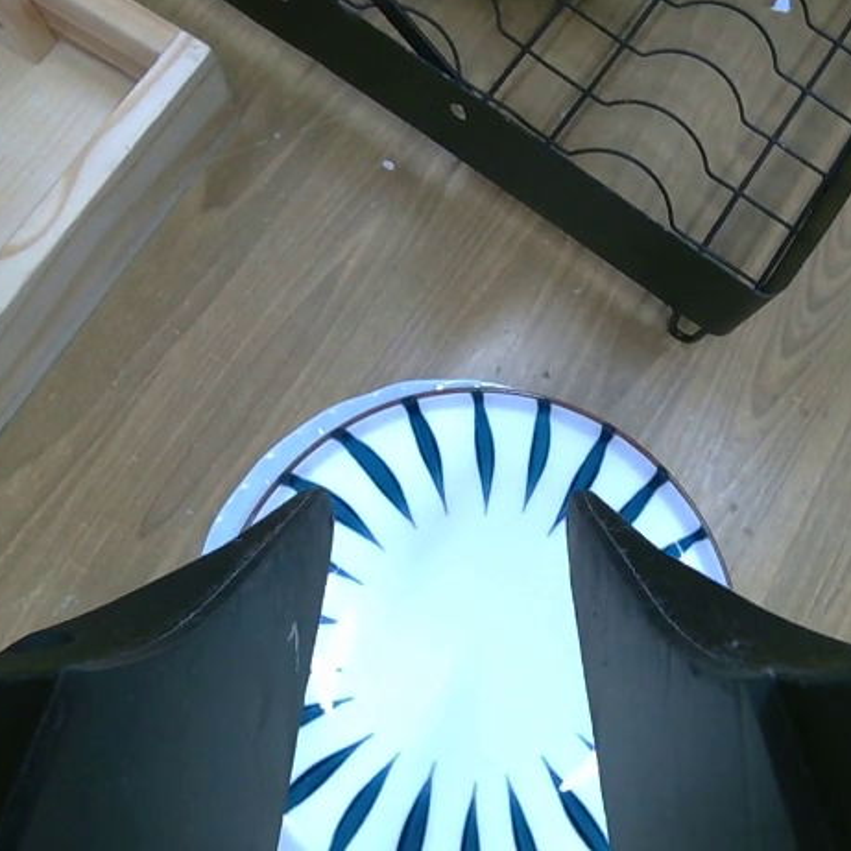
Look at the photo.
Lateral avoidance of the rack near (689, 113): which direction should the gripper move?
=> left
Tell me whether the rack near (689, 113) is left or right of the plate near (447, 731) in the image.
=> right
Down or up in the picture: which way must the plate near (447, 731) go to end up at the rack near (689, 113)?
=> up
